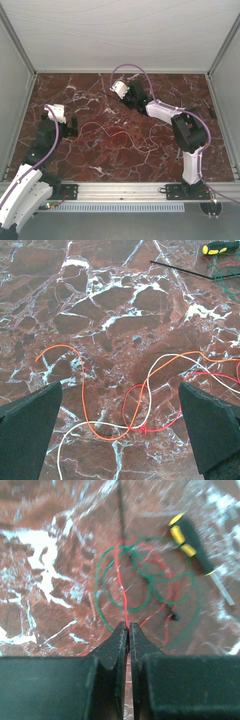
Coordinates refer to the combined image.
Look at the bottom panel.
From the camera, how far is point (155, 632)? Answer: 23.6 cm
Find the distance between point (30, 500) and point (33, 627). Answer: 12.6 cm
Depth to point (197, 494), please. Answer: 25.6 cm
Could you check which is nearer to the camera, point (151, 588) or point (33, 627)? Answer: point (33, 627)
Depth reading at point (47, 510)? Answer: 20.2 cm
